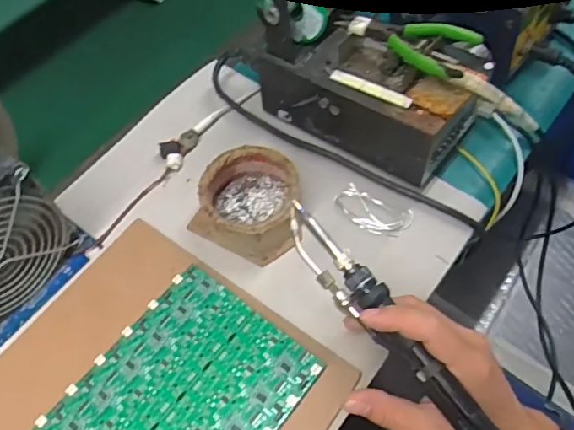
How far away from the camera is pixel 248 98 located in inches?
20.77

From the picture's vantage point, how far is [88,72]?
58.1 centimetres

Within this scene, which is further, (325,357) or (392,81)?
(392,81)

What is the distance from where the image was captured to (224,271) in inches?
17.48

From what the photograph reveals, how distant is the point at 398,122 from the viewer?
1.360 feet

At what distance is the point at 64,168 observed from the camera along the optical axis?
51.3cm

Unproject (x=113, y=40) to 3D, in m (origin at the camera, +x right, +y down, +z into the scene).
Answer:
(-0.204, -0.205, 0.607)

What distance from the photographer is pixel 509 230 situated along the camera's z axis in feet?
3.150

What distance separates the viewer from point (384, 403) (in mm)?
349

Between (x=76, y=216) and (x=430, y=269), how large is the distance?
1.025 feet

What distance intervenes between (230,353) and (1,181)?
0.666 ft

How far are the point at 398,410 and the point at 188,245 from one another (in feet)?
0.718

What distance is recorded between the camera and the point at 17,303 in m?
0.425

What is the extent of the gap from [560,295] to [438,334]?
671 mm

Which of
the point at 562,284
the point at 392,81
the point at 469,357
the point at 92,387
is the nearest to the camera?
the point at 469,357

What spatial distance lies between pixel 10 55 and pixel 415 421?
629 mm

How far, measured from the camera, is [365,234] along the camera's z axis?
437 mm

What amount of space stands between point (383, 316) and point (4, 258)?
0.919 feet

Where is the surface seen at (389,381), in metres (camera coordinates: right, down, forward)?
(0.075, 0.122, 0.383)

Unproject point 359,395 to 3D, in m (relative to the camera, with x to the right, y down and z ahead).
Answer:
(0.048, 0.121, 0.349)

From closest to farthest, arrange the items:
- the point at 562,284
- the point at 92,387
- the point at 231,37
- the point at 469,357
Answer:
the point at 469,357
the point at 92,387
the point at 231,37
the point at 562,284

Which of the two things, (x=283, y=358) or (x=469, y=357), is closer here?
(x=469, y=357)

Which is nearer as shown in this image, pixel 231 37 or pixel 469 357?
pixel 469 357
